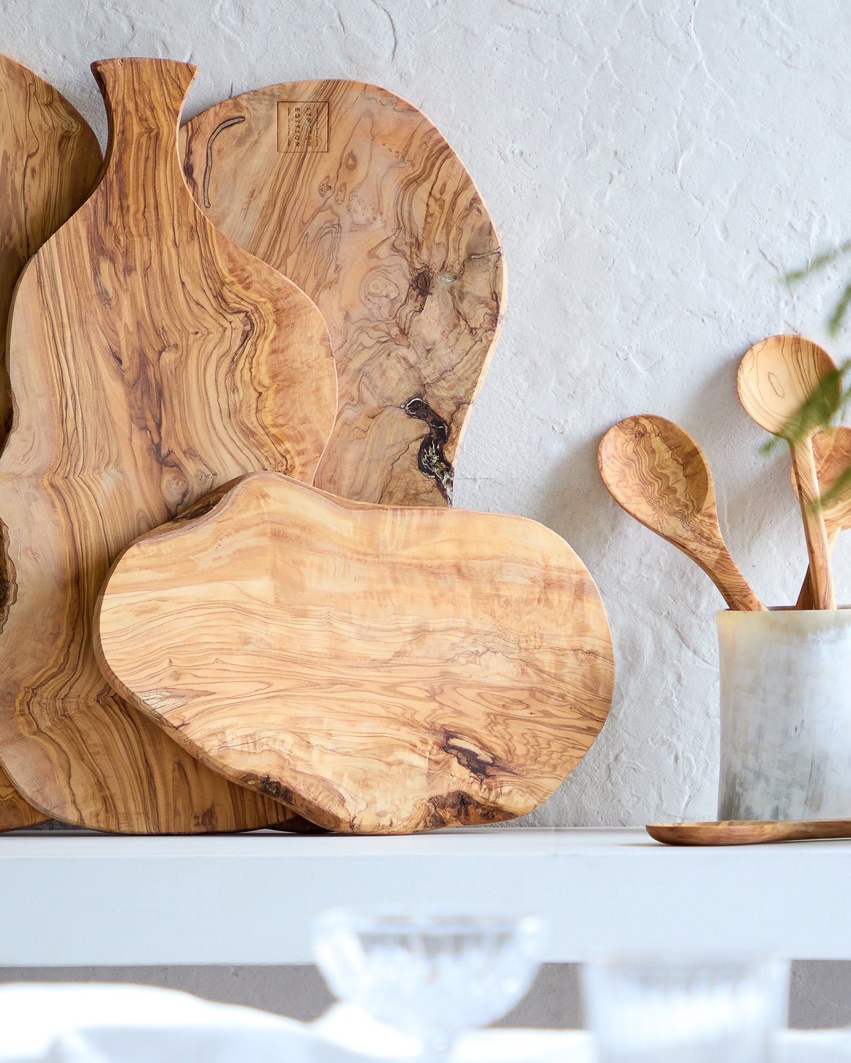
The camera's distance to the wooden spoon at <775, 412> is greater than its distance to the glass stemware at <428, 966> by 21.5cm.
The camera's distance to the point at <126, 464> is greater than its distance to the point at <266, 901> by 13.2cm.
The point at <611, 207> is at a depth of 89.1cm.
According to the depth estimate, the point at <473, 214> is 86.4cm from the camera.
